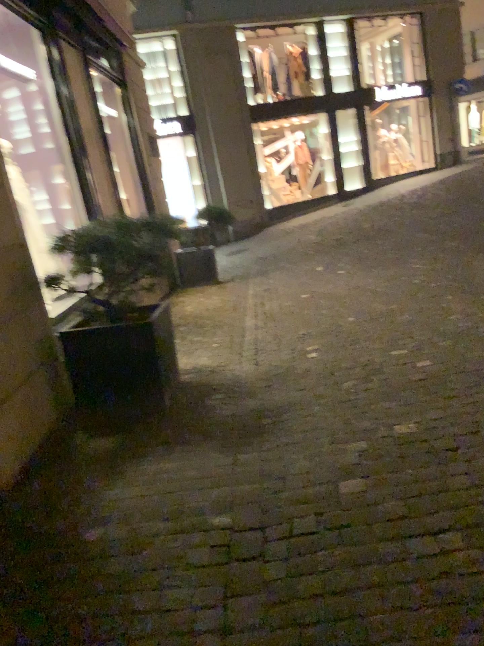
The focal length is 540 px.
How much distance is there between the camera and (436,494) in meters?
2.01

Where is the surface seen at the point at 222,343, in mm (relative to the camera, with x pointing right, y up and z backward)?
(-171, -245, -4828)

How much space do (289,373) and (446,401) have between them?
1.24 metres

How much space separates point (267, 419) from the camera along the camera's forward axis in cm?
307

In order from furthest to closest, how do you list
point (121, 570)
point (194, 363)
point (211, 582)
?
point (194, 363) → point (121, 570) → point (211, 582)

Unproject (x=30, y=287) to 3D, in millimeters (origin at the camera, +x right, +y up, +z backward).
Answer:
(-1291, 173, -3287)

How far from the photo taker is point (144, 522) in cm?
224

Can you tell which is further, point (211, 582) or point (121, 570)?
point (121, 570)

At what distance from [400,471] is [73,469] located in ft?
5.46

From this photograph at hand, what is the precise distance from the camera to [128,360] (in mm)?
3402

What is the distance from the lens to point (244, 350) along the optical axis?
4.49 metres

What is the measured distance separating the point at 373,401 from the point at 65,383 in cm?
195

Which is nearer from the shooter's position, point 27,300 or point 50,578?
point 50,578

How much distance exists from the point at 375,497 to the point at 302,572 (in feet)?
1.53

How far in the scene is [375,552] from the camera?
5.86 ft

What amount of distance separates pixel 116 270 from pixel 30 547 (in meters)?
1.69

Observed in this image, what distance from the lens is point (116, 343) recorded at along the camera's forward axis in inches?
133

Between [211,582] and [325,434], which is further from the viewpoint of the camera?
[325,434]

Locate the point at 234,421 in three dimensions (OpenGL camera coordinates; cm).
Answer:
(-4, -62, -313)

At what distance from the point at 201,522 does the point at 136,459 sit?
2.50 feet

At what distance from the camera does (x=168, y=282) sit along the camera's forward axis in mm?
3451

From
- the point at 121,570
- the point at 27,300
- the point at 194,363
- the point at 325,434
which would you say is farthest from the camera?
the point at 194,363

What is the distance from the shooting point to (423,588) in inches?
63.0
